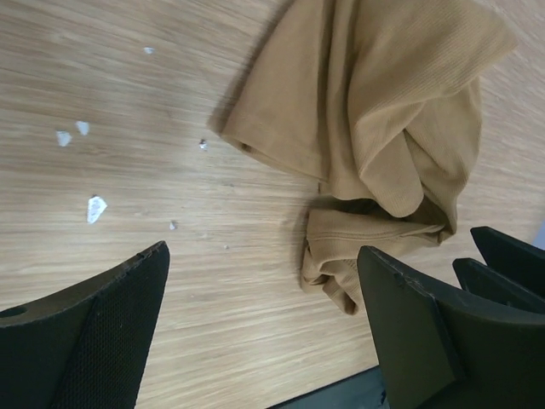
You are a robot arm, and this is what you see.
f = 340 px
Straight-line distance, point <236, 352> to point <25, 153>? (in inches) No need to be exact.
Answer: about 9 in
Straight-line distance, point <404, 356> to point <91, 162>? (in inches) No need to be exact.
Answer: about 7 in
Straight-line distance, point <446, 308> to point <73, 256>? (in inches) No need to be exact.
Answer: about 7 in
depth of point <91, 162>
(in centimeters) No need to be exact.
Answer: about 17 cm
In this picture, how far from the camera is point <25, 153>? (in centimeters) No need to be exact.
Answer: about 16 cm
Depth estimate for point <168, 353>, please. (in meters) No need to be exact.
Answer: about 0.25 m
